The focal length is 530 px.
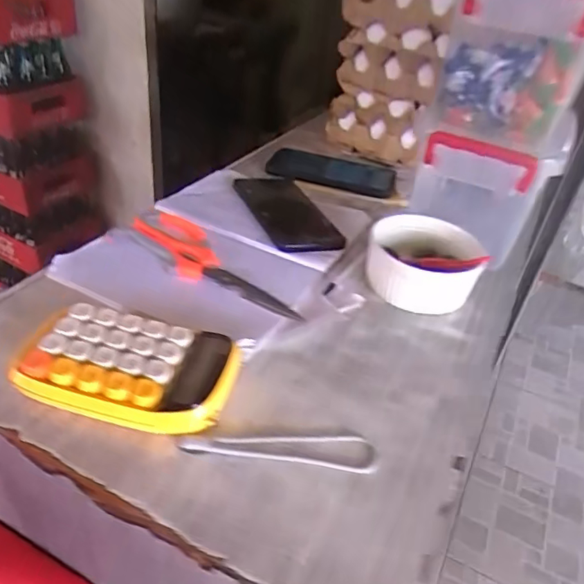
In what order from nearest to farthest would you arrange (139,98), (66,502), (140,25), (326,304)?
(66,502)
(326,304)
(140,25)
(139,98)

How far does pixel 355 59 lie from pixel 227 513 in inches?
22.61

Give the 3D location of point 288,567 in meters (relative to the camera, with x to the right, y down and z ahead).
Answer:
(-0.002, 0.149, 0.289)

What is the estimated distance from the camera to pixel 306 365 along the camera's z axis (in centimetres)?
41.2

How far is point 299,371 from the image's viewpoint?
0.407 meters

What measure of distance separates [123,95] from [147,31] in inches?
7.49

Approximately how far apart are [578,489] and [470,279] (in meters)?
1.503

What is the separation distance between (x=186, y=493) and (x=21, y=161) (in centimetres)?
140.2

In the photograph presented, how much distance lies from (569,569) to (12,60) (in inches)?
76.15

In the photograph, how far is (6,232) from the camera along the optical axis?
1604mm

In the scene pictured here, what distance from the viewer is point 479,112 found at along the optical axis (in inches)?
19.97

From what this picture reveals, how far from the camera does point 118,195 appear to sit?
1.820 metres

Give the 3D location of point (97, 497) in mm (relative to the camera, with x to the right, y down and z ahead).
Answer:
(-116, 123, 319)

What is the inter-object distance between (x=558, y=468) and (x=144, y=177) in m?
1.592

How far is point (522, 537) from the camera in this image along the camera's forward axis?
4.905 ft

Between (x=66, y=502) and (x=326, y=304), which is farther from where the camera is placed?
(x=326, y=304)

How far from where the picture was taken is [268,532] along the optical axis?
30.4cm

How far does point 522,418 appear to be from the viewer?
1796 mm

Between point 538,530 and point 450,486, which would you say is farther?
point 538,530

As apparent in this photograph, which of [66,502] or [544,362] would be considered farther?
[544,362]

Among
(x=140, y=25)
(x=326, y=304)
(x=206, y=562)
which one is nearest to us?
(x=206, y=562)

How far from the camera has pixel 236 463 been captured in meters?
0.336

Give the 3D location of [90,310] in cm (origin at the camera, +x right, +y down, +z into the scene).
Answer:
(-15.0, 1.4, 39.9)
